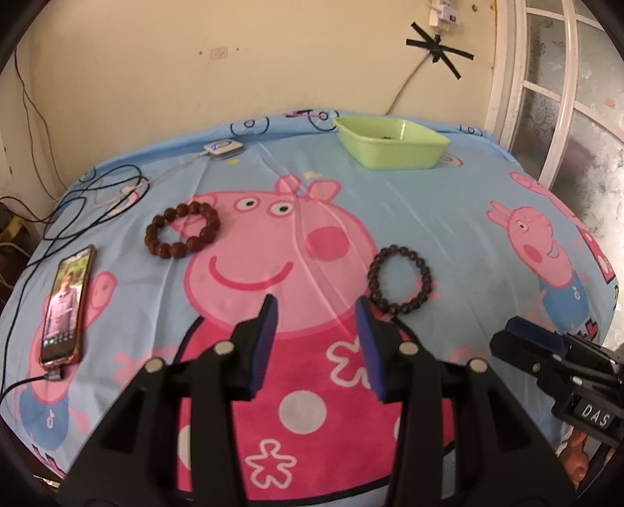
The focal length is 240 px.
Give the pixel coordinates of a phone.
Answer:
(66,304)

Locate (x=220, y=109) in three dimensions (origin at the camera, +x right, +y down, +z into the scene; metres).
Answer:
(-0.201, -0.295, 0.427)

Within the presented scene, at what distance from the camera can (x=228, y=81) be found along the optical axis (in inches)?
15.34

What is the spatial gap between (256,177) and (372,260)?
215mm

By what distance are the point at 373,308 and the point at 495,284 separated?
0.130 m

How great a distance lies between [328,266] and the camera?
0.672 ft

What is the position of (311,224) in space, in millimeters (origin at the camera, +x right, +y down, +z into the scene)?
(-3, -24, 247)

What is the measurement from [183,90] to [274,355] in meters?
0.525

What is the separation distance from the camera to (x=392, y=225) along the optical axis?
245mm

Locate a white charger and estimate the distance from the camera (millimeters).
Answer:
[220,148], 408 millimeters

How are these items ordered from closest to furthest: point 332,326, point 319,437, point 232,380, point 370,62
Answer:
point 232,380
point 319,437
point 332,326
point 370,62

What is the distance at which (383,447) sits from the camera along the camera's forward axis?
102 mm

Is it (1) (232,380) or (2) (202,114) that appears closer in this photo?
(1) (232,380)

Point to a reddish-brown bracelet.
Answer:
(183, 230)

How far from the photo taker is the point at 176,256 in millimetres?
209

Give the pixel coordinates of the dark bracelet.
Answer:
(399, 279)

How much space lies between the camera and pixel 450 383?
63 mm

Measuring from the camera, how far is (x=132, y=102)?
0.341 meters

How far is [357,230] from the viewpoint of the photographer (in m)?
0.239

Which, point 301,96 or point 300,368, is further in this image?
point 301,96

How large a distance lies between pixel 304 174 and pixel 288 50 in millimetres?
309

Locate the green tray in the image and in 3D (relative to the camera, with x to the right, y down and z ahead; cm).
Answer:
(392,142), at (10.7, -14.5, 29.8)
